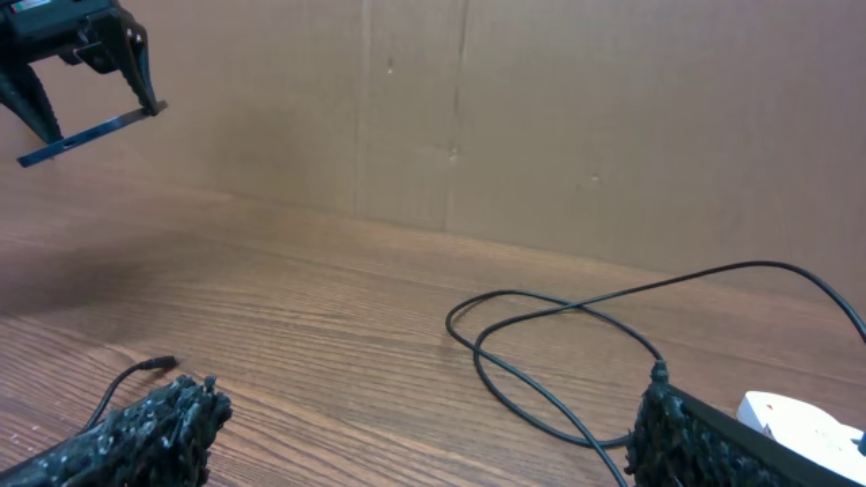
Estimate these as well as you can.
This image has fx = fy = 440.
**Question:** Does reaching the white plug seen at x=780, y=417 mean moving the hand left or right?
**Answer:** right

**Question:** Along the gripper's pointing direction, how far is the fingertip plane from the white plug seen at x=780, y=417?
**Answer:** ~168mm

